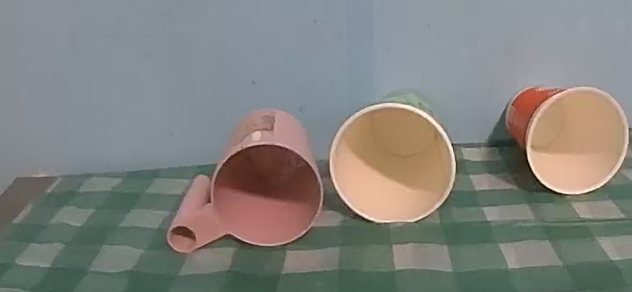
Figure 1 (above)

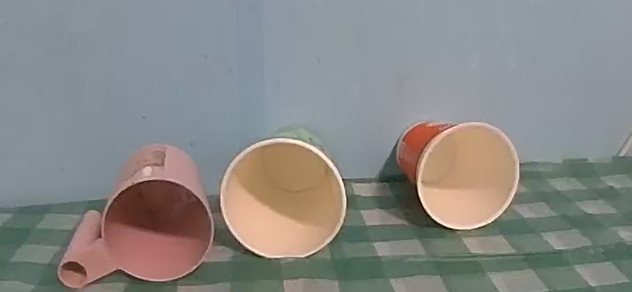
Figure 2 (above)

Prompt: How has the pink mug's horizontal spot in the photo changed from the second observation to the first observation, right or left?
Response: right

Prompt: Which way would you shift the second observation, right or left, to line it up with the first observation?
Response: right

